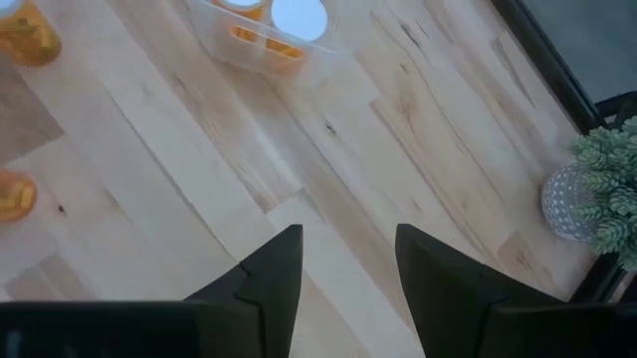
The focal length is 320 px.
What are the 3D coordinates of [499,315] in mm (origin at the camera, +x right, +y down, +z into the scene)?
(30, 23, 54)

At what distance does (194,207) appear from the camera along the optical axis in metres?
0.272

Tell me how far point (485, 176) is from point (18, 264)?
0.435 meters

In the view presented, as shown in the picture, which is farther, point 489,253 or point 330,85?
point 489,253

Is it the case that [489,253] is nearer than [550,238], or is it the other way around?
[489,253]

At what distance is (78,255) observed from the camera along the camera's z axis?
0.242 m

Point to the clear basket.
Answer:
[261,44]

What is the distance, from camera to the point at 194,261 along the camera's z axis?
26.5 cm

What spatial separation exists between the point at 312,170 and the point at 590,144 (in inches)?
11.33

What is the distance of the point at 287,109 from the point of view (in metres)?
0.312

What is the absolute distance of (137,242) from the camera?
25.5cm

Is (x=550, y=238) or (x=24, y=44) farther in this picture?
(x=550, y=238)

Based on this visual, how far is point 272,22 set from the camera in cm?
24.5

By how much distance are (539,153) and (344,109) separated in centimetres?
26.2

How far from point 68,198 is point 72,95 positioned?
0.083 m

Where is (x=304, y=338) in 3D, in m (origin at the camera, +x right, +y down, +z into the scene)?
(-0.014, 0.138, 0.281)

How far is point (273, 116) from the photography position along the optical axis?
306 millimetres

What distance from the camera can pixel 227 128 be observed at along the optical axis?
0.957 ft
